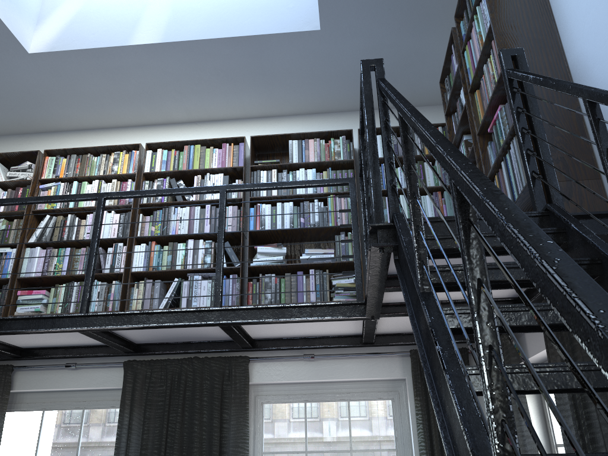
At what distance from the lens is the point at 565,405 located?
232cm

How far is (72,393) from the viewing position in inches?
159

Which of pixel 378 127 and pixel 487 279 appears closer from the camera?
pixel 487 279

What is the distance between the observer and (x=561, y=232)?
182cm

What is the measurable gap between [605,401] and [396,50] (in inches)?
112

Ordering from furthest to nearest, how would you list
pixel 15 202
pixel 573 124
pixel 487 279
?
pixel 15 202, pixel 573 124, pixel 487 279

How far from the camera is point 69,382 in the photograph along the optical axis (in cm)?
396

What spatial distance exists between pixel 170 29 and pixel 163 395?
270cm

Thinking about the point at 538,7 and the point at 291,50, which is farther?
the point at 291,50

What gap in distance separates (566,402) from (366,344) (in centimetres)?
165

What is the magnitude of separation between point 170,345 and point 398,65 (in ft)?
9.23

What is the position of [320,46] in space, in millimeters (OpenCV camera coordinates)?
(129, -1223, 3999)

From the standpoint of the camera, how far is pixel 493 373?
2.52ft

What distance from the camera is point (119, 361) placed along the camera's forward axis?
3995mm

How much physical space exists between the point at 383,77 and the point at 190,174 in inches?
95.3

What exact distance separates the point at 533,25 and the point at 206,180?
269 cm

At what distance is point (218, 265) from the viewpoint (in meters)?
3.26

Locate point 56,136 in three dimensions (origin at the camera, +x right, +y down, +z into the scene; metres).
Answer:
(-2.32, -0.66, 4.94)

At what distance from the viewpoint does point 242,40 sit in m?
3.93

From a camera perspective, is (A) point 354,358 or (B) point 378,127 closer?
(A) point 354,358

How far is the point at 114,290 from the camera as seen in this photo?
13.0 feet

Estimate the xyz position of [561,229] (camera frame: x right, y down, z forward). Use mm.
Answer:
(888, 78, 1816)

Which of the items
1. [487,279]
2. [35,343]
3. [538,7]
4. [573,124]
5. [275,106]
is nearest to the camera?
[487,279]
